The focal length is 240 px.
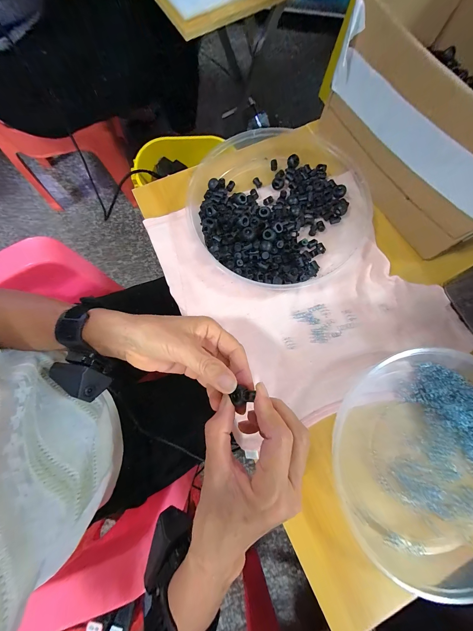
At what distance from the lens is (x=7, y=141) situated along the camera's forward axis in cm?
61.0

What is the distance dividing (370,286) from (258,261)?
15.8cm

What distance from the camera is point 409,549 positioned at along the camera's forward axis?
0.254 m

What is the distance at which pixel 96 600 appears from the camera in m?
0.268

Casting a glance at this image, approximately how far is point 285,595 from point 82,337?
964 millimetres

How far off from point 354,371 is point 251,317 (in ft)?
0.477

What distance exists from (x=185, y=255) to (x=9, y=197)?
41.23 inches

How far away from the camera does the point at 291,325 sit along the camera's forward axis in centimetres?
30.8

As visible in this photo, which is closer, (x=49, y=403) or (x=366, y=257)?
(x=49, y=403)

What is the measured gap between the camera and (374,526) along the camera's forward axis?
0.834 ft

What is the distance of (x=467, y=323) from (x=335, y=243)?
19.9 cm

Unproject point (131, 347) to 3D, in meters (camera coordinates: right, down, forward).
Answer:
(-0.100, 0.030, 0.223)

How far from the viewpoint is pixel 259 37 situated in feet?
2.149

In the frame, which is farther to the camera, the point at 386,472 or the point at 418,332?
the point at 418,332

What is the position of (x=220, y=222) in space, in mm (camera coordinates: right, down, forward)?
(-23, -129, 325)

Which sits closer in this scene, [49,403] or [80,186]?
[49,403]

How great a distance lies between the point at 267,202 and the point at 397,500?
15.73 inches

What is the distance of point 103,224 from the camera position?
0.898 metres

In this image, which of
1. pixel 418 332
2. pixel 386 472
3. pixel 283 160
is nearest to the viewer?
pixel 386 472

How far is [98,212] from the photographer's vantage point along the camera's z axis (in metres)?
0.902

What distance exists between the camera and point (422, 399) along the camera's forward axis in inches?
11.13

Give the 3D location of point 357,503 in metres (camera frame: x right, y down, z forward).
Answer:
(0.133, 0.205, 0.259)

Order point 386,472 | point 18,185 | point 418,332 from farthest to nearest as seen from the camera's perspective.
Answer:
point 18,185
point 418,332
point 386,472
